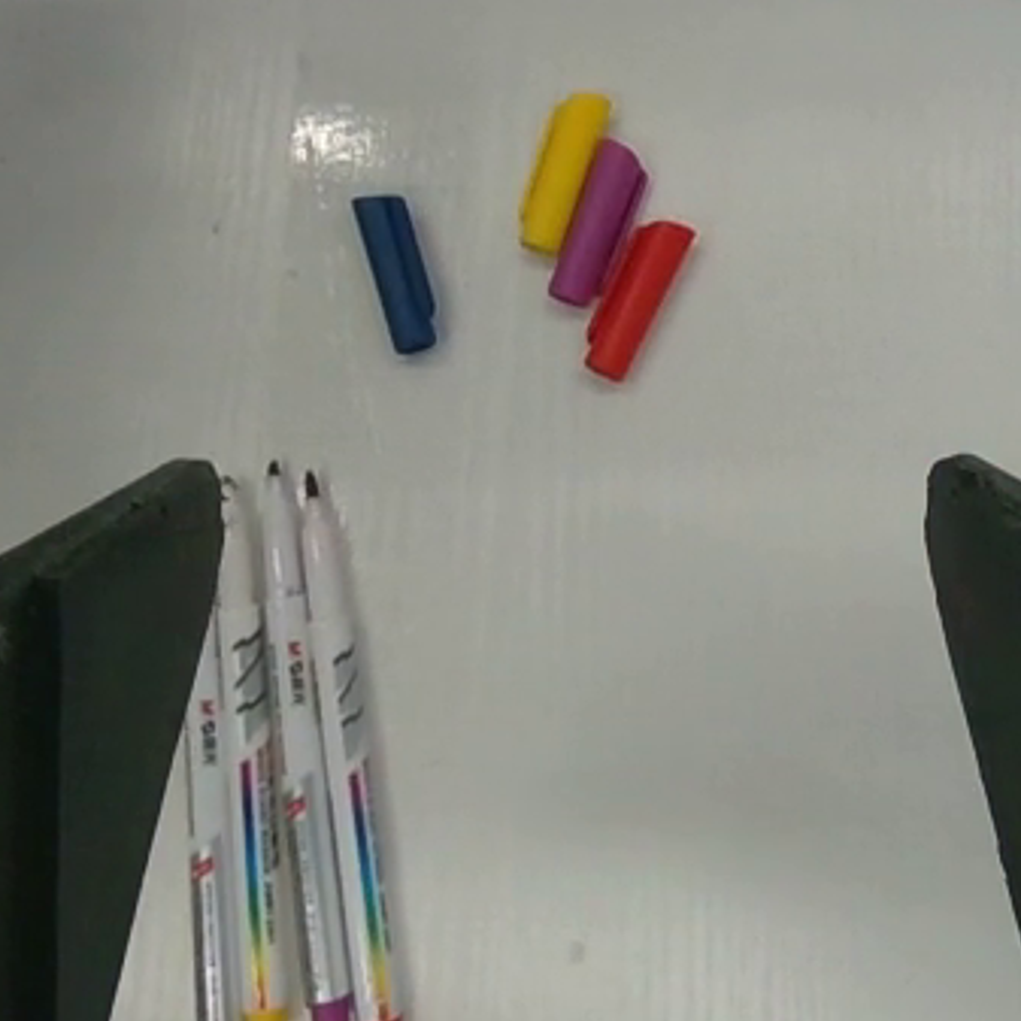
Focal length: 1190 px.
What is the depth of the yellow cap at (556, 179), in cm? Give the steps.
True size ≈ 4.2 cm
Endpoints: (530, 248), (589, 95)
Apparent size = √((589 − 530)² + (248 − 95)²) = 164 px
Depth = focal length × true size / apparent size = 1190 × 4.2 / 164 = 30.5 cm
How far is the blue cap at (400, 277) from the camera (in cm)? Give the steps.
True size ≈ 4.0 cm
Endpoints: (376, 195), (421, 349)
Apparent size = √((421 − 376)² + (349 − 195)²) = 160 px
Depth = focal length × true size / apparent size = 1190 × 4.0 / 160 = 29.8 cm
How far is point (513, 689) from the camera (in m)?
0.288
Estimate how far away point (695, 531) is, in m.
0.293
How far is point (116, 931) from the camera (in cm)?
11.7
